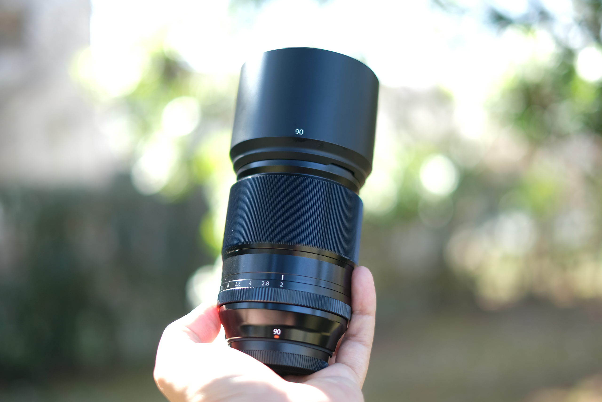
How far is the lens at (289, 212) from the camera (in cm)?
49.4
